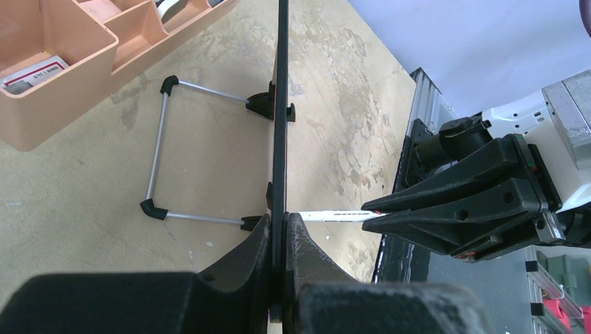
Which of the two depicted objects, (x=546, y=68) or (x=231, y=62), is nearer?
(x=231, y=62)

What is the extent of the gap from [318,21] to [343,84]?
0.450 ft

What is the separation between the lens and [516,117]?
45.1cm

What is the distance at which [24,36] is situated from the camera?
23.5 centimetres

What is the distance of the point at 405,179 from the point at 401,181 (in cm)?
1.2

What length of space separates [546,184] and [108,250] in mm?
335

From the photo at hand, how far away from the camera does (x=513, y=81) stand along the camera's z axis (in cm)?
72.8

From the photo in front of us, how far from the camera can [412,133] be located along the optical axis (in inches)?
25.17

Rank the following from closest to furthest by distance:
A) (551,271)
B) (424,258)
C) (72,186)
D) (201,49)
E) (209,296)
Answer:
(209,296) → (72,186) → (201,49) → (424,258) → (551,271)

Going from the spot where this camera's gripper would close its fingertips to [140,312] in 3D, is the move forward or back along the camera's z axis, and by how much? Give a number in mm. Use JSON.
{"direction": "back", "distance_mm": 117}

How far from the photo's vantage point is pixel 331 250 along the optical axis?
0.404m

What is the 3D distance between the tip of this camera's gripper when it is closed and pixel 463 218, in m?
0.143

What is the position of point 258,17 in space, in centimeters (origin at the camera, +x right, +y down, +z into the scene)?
(-6.6, -24.0, 46.9)

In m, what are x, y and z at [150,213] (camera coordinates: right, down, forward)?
(-0.140, 0.040, 0.278)

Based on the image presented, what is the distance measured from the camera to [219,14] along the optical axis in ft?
1.330

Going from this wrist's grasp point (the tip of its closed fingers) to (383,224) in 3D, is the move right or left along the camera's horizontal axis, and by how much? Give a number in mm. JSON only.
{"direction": "right", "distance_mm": 77}

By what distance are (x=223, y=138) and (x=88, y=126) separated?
0.135 m

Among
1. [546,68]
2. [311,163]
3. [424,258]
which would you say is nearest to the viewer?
[311,163]

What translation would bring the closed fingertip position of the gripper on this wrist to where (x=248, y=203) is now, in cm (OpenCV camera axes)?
(-5.3, 1.4, 20.3)

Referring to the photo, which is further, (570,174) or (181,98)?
(181,98)

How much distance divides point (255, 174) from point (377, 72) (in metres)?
0.415

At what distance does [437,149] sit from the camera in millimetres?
579

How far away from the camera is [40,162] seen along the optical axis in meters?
0.245

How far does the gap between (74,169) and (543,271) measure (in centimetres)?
101.6

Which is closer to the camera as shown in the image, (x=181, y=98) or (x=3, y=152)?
(x=3, y=152)

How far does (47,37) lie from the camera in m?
0.254

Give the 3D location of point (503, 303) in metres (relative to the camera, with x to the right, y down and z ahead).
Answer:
(0.438, 0.288, 0.636)
